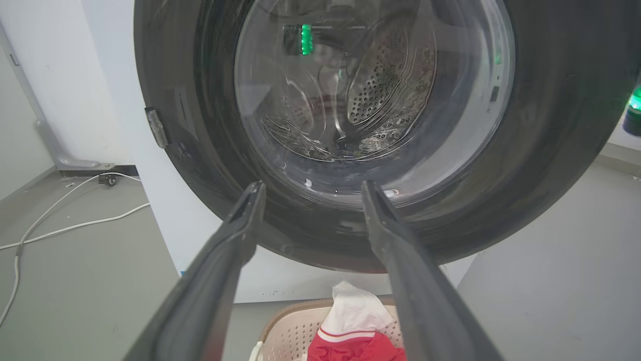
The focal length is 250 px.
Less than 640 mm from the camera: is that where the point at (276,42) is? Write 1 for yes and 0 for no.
1
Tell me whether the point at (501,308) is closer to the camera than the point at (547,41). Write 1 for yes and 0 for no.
0
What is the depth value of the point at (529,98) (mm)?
roughly 296 mm
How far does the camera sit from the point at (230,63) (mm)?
roughly 287 mm
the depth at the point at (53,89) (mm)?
roughly 790 mm
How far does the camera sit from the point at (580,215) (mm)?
roughly 867 mm
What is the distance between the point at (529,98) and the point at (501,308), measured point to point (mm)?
roughly 534 mm
